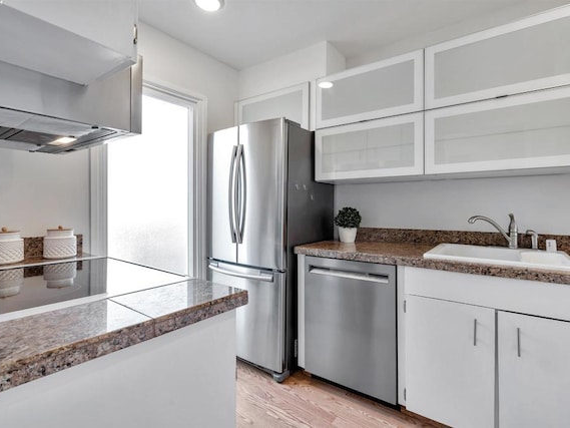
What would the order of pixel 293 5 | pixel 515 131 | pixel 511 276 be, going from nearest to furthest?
pixel 511 276, pixel 515 131, pixel 293 5

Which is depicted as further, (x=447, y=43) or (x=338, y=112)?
(x=338, y=112)

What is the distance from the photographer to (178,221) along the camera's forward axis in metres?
2.63

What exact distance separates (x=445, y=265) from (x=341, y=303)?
0.66 meters

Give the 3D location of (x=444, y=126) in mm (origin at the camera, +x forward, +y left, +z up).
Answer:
(1820, -966, 528)

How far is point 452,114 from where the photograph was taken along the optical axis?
5.87 feet

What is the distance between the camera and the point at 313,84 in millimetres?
2449

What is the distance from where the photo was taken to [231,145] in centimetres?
234

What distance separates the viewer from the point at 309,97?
2490mm

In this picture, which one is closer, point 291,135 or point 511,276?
point 511,276

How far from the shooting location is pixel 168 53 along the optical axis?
241cm

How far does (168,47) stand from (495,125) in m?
2.33

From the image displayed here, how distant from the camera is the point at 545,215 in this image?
71.0 inches

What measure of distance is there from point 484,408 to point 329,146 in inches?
70.6

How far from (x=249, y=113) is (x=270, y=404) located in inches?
90.4

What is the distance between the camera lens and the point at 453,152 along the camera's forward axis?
5.90 ft

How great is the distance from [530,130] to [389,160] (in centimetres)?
76

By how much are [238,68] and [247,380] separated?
105 inches

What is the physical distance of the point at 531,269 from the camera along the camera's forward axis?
4.32 feet

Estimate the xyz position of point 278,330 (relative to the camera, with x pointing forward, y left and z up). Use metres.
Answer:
(2.08, 0.04, -0.78)

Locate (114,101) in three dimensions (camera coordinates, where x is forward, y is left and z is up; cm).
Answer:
(109, 58, 39)

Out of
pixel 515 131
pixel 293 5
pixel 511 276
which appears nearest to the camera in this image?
pixel 511 276

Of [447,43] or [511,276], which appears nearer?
[511,276]
